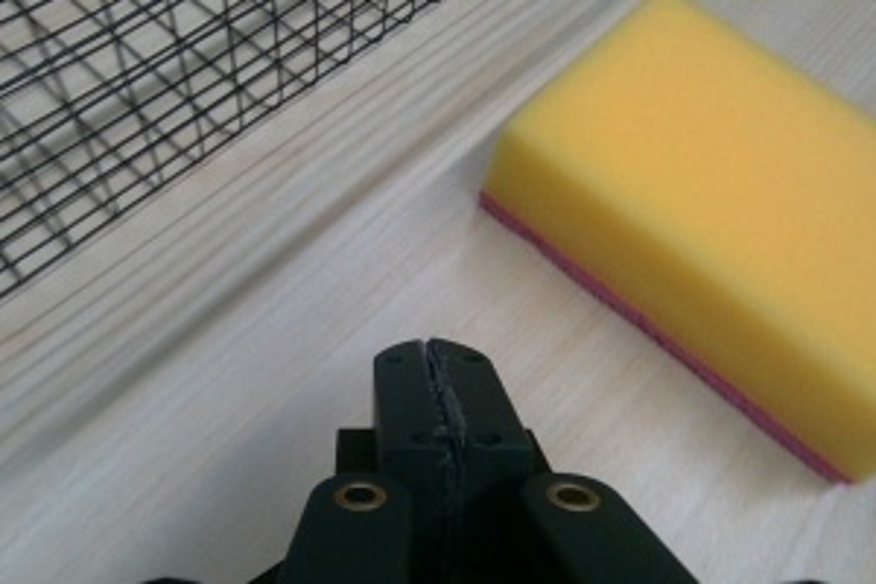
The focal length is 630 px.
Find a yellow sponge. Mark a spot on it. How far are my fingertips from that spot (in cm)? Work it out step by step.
Where the fingertips would meet: at (428, 386), depth ≈ 11.2 cm
Yellow sponge: at (769, 229), depth ≈ 13.6 cm
Ahead = object depth - fingertip depth = 13.6 - 11.2 = 2.4 cm
Right of the fingertips ≈ 7.6 cm
Down from the fingertips ≈ -3.3 cm
Straight-line distance = sqrt(ahead^2 + right^2 + down^2) = sqrt(2.4^2 + 7.6^2 + (-3.3)^2) = 8.6 cm
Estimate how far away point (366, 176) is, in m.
0.169
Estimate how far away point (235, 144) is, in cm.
16.9
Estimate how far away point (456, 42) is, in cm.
19.1
